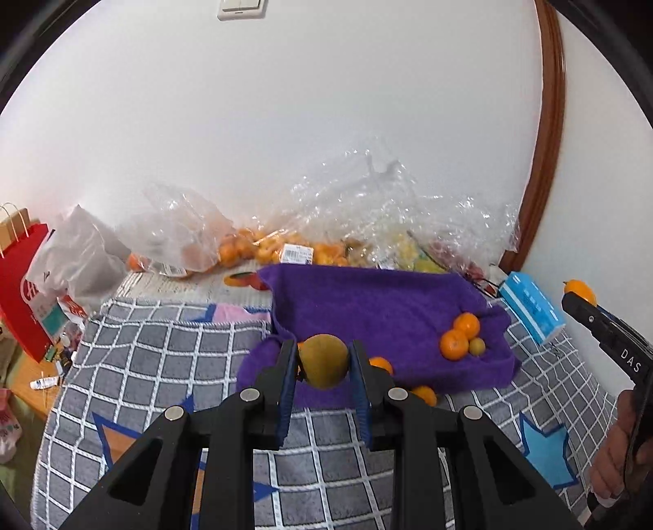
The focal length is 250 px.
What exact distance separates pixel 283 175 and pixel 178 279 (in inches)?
10.47

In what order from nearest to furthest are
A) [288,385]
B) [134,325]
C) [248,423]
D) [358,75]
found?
[248,423] < [288,385] < [134,325] < [358,75]

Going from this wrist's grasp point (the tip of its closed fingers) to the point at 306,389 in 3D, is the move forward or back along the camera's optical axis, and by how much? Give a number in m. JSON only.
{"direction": "forward", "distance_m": 0.092}

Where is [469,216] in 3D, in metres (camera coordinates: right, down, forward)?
(0.246, -0.113, 0.358)

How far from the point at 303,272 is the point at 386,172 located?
10.67 inches

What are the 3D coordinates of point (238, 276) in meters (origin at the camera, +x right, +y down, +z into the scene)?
(-0.139, -0.011, 0.399)

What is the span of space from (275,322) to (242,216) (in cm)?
27.8

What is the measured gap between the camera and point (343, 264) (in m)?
0.428

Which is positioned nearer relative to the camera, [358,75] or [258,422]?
[258,422]

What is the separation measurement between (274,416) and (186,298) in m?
0.325

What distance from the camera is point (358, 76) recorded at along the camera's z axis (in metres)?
0.340

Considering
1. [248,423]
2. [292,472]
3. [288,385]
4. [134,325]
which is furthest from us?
[134,325]

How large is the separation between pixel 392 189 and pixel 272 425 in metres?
0.471

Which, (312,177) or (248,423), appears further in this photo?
(312,177)

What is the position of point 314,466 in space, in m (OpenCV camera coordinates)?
(-0.007, 0.163, 0.181)

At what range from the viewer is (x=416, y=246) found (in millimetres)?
447

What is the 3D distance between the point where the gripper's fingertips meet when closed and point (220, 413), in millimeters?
73

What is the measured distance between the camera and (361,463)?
0.189m

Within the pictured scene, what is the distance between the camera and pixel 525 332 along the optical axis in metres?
0.345

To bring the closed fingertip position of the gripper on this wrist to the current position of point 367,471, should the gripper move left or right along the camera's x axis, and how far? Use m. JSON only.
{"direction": "right", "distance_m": 0.042}

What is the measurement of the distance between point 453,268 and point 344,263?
0.217 meters

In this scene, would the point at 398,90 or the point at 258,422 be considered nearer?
the point at 258,422

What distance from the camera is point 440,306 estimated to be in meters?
0.398

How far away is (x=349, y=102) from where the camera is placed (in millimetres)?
371

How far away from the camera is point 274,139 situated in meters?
0.394

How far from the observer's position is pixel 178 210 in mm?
269

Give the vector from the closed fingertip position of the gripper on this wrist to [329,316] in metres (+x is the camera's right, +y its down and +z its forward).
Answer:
(0.010, 0.011, 0.217)
